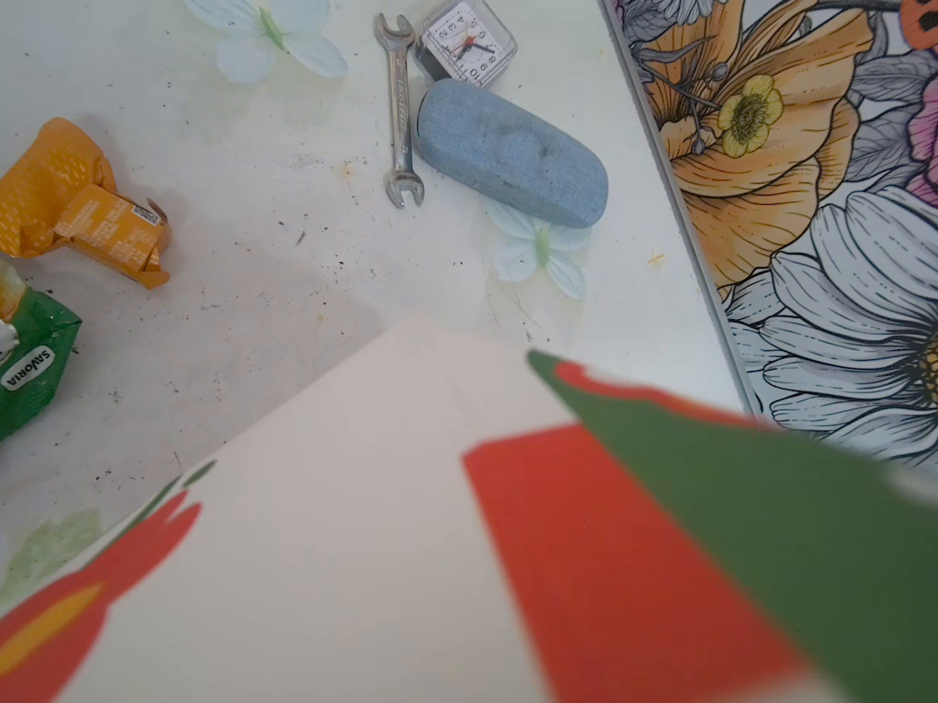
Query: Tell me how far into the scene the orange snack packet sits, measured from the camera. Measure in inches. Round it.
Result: 9 in
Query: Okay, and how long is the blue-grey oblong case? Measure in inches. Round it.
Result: 6 in
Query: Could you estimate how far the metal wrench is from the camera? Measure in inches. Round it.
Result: 13 in
